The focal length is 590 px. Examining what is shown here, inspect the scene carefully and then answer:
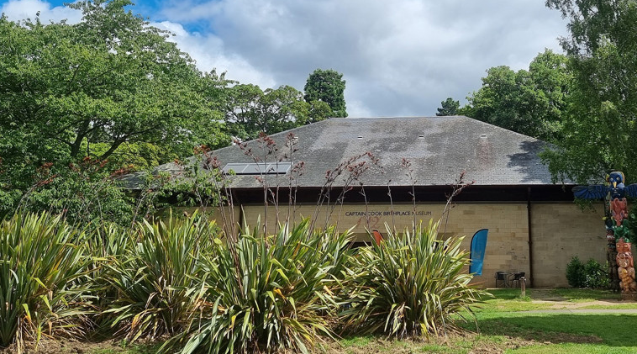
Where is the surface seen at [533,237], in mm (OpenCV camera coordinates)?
(6911, 1948, 18794)

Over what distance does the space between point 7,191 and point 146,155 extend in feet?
32.6

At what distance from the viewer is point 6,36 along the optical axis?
17.6 metres

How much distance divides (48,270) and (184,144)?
39.9 ft

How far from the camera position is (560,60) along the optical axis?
1003 inches

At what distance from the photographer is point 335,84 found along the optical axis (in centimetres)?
5297

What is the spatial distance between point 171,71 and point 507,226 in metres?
14.5

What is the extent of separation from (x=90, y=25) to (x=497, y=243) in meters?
20.5

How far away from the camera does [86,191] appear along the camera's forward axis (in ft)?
45.6

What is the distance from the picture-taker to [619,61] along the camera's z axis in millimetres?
16094

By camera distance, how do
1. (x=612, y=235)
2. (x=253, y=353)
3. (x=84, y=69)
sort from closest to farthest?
(x=253, y=353) → (x=612, y=235) → (x=84, y=69)

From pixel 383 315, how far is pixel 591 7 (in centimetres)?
1619

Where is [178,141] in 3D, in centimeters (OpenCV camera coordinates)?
(-466, -118, 1973)

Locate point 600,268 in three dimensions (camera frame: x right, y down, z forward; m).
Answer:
(8.51, 2.76, 17.57)

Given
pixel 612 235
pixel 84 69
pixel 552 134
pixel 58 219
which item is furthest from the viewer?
pixel 552 134

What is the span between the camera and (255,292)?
272 inches

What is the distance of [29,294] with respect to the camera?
7460mm

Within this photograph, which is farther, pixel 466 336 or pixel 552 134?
pixel 552 134

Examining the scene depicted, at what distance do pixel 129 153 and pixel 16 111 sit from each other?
5.22 meters

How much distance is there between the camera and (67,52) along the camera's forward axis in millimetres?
17106

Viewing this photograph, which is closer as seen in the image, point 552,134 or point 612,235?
point 612,235

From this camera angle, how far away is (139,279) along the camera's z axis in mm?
7884
